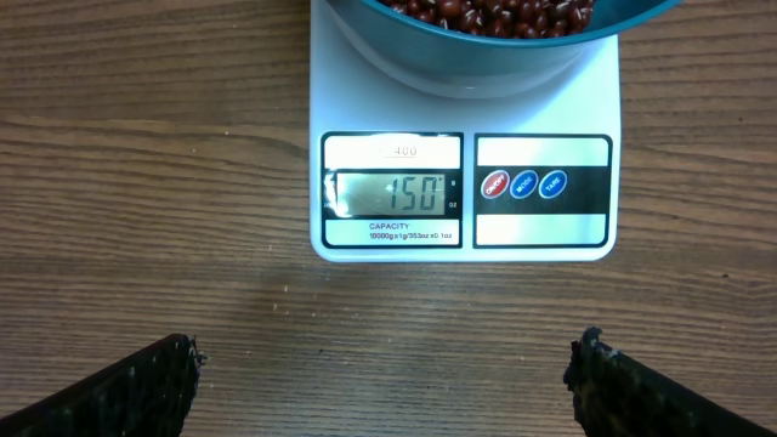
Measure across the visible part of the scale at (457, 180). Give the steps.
Actual size ≈ 15.1 cm
Edges: (311, 131), (619, 134)
Size in pixels = √((619 − 311)² + (134 − 131)²) = 308 px
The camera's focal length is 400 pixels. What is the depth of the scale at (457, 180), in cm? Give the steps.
Distance = focal length × actual size / size in pixels = 400 × 15.1 / 308 = 19.6 cm
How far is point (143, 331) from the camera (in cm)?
20.1
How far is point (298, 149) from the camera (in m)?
0.209
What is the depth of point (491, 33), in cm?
15.2
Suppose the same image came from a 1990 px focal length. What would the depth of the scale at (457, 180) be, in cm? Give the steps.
Distance = focal length × actual size / size in pixels = 1990 × 15.1 / 308 = 97.6 cm
